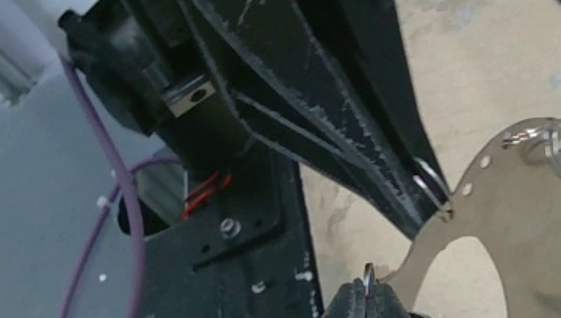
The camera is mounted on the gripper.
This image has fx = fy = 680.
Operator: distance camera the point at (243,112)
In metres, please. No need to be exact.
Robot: 0.22
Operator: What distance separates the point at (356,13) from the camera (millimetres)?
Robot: 168
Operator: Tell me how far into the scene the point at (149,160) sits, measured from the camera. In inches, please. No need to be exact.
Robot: 22
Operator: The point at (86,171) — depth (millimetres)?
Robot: 600
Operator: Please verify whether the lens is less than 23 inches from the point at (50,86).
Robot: No.
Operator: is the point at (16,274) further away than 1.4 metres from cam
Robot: No.
